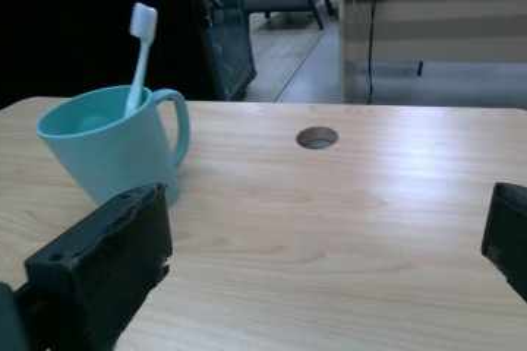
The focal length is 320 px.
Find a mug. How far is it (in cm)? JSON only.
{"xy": [109, 146], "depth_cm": 23.5}
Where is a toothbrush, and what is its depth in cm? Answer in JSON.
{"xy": [144, 21], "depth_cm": 25.9}
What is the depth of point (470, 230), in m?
0.251
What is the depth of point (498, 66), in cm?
198.0
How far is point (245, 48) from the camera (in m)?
1.934
